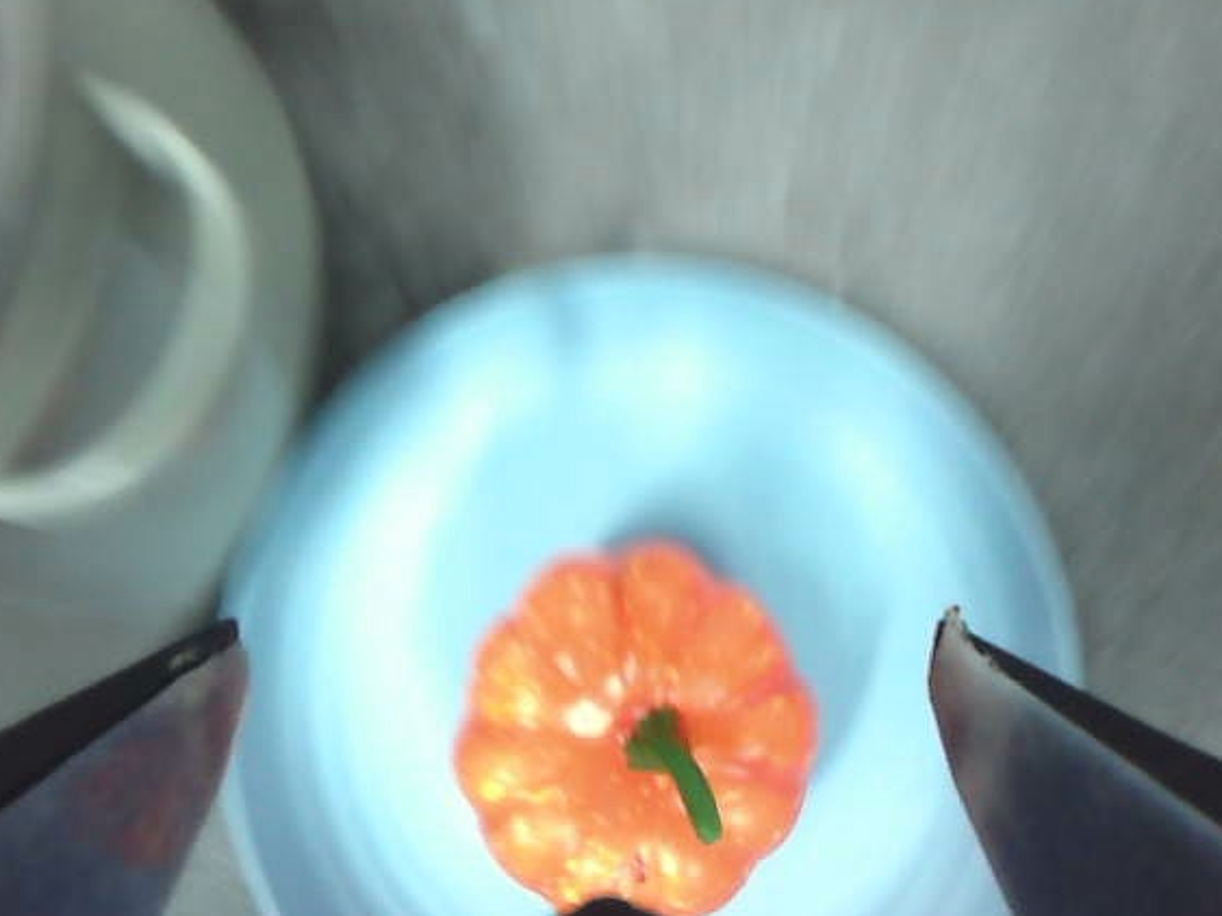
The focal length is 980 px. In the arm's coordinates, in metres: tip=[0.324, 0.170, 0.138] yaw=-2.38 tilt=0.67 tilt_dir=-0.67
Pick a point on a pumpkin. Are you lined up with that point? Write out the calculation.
Pumpkin: at (632, 734)
Going straight down, the gripper lands at: (623, 680)
Offset right in the image ~ 0.002 m
Offset up in the image ~ -0.010 m
Image right, in the arm's axes = (cos(yaw), sin(yaw)) = (cos(-2.38), sin(-2.38)) = (-0.724, -0.690)
Image up, in the arm's axes = (-sin(yaw), cos(yaw)) = (0.690, -0.724)
Move = offset right * image right + offset up * image up = 0.002 * (-0.724, -0.690) + (-0.010) * (0.690, -0.724) = (-0.008, 0.006) m
Target = tip + move = (0.324, 0.170) + (-0.008, 0.006) = (0.316, 0.176) m
Length of the move = sqrt((-0.008)**2 + 0.006**2) = 0.010 m
Lined up (within 0.02 m)? 0.010 < 0.02, so yes
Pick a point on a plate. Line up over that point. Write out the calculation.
Plate: at (641, 417)
Going straight down, the gripper lands at: (623, 680)
Offset right in the image ~ 0.001 m
Offset up in the image ~ 0.074 m
Image right, in the arm's axes = (cos(yaw), sin(yaw)) = (cos(-2.38), sin(-2.38)) = (-0.724, -0.690)
Image up, in the arm's axes = (-sin(yaw), cos(yaw)) = (0.690, -0.724)
Move = offset right * image right + offset up * image up = 0.001 * (-0.724, -0.690) + 0.074 * (0.690, -0.724) = (0.050, -0.054) m
Target = tip + move = (0.324, 0.170) + (0.050, -0.054) = (0.374, 0.116) m
Length of the move = sqrt(0.050**2 + (-0.054)**2) = 0.074 m
Lined up to begin with (within 0.02 m)? 0.074 >= 0.02, so no
